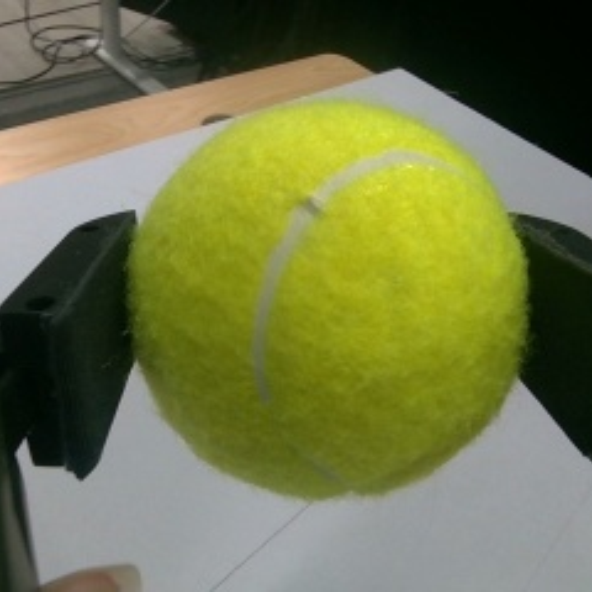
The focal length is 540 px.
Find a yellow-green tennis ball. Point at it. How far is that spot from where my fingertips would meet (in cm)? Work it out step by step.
Where the fingertips would meet: at (307, 272), depth ~ 10.8 cm
Yellow-green tennis ball: at (329, 267), depth ~ 7.6 cm
Forward = object depth - fingertip depth = 7.6 - 10.8 = -3.2 cm
Right of the fingertips ~ 0.2 cm
Down from the fingertips ~ 0.1 cm
Distance = sqrt(forward**2 + right**2 + down**2) = sqrt((-3.2)**2 + 0.2**2 + 0.1**2) = 3.2 cm
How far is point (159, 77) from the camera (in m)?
1.953
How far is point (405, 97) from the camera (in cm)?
58.8
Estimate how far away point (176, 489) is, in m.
0.247
